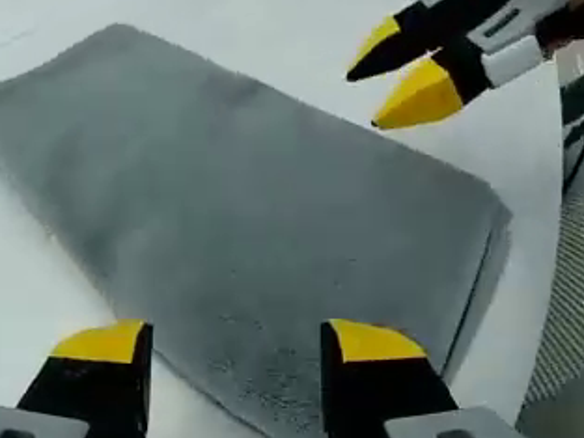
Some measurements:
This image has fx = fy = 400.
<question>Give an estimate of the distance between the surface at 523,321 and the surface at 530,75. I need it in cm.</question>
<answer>About 33.5 cm.</answer>
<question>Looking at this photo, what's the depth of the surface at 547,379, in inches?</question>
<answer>About 6.3 in.</answer>
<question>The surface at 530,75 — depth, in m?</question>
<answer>About 0.385 m.</answer>
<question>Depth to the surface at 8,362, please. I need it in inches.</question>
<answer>About 5.6 in.</answer>
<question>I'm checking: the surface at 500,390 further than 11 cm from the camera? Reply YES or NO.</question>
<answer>YES.</answer>
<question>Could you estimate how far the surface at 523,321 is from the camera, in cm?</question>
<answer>About 18.5 cm.</answer>
